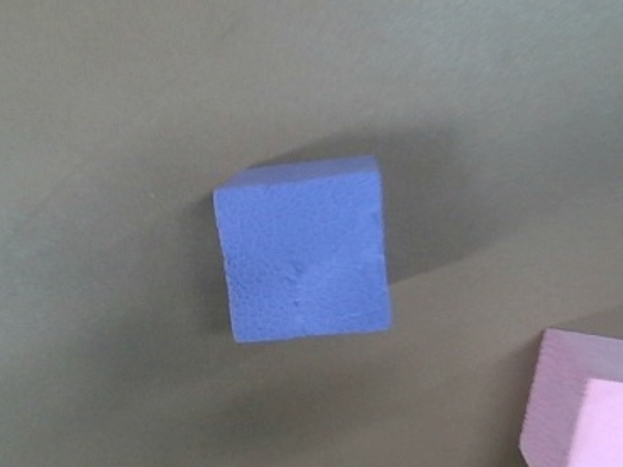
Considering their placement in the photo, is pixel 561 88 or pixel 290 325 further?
pixel 561 88

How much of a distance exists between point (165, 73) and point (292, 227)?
0.336 ft

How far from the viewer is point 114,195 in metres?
0.296

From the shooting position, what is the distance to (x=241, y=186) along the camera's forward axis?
0.753ft

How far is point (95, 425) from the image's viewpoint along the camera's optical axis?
31.8 centimetres

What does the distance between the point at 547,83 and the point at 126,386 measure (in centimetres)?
23.5

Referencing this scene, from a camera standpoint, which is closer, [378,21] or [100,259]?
[378,21]

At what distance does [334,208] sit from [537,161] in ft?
0.351

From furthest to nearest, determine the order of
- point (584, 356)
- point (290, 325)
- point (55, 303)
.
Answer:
point (55, 303) > point (584, 356) > point (290, 325)

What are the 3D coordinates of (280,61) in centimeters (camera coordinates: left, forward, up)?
(1.3, 28.0, 7.3)

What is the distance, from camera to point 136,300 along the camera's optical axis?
11.98 inches

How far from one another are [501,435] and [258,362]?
121 mm

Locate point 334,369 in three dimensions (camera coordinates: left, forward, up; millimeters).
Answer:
(-11, 306, -64)

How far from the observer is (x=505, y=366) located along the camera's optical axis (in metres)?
0.300

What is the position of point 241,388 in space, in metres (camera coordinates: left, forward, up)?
(0.033, 0.310, -0.074)

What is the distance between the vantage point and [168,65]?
283 millimetres

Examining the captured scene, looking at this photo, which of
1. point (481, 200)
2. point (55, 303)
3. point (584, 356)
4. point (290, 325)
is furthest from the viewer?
point (55, 303)

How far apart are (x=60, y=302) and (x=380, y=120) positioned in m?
0.170

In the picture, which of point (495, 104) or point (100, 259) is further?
point (100, 259)

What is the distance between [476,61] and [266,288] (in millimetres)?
131

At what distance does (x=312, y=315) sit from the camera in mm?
236

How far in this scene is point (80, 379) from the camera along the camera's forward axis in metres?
0.313

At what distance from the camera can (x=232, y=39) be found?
27.9cm
